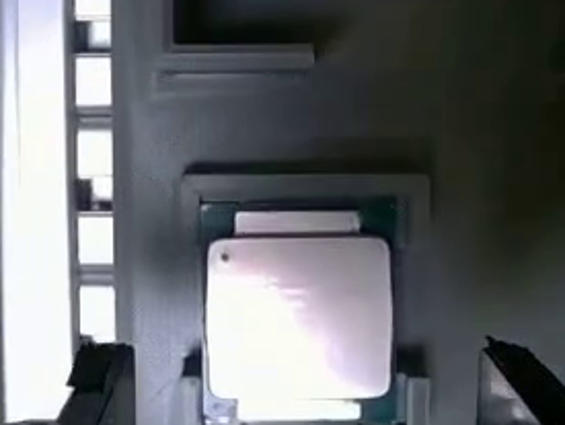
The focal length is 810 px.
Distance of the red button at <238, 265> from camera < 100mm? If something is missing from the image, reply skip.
skip
Depth of the cpu at <300, 317> from the viewer? In millimeters, please. Tell me briefly. If something is missing from the image, reply skip.
Depth: 188mm.
